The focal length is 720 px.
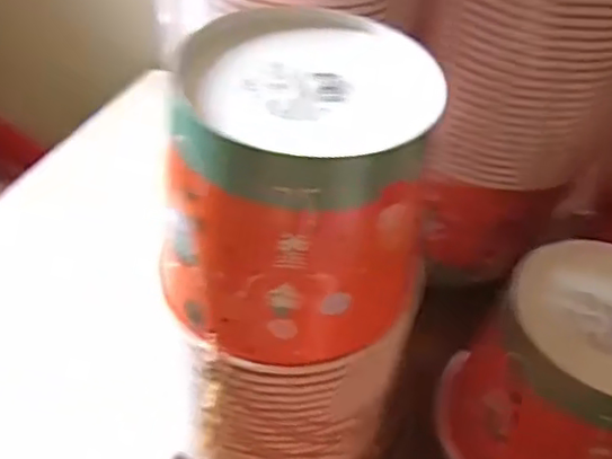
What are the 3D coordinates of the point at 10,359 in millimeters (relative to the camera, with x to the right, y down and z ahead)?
(-291, 128, 697)

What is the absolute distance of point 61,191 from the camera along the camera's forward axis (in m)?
0.713

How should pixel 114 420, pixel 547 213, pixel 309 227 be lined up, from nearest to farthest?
pixel 309 227 → pixel 547 213 → pixel 114 420

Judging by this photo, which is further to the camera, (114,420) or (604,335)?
(114,420)

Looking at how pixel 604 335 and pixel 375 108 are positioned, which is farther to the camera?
pixel 604 335

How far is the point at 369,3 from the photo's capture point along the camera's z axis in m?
0.457

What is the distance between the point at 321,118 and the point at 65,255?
470mm

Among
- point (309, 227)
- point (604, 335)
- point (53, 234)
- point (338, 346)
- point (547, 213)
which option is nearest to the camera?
point (309, 227)

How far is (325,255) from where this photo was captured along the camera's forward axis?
1.126 ft

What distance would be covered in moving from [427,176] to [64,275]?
39.9cm

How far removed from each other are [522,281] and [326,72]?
19.8cm

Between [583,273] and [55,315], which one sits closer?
[583,273]

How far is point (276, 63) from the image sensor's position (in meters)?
0.375

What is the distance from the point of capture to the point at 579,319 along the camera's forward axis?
45.5 centimetres

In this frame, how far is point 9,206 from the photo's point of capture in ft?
2.195

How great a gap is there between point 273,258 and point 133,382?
0.521m

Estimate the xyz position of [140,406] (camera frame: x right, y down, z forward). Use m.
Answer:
(-0.189, 0.202, 0.807)

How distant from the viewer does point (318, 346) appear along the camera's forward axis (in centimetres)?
39.2

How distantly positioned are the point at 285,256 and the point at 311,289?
29 millimetres

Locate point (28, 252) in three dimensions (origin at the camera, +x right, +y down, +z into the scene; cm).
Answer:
(-27.0, 2.2, 69.3)

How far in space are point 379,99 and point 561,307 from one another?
0.203 m

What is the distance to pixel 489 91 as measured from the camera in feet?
1.615

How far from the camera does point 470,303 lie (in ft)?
2.006
